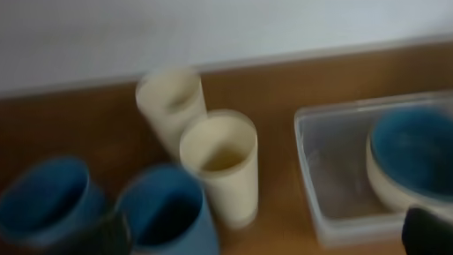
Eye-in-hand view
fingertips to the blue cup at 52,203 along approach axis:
18.0 centimeters.
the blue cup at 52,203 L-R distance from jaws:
Left: 25.1 centimeters.
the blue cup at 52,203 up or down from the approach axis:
Down.
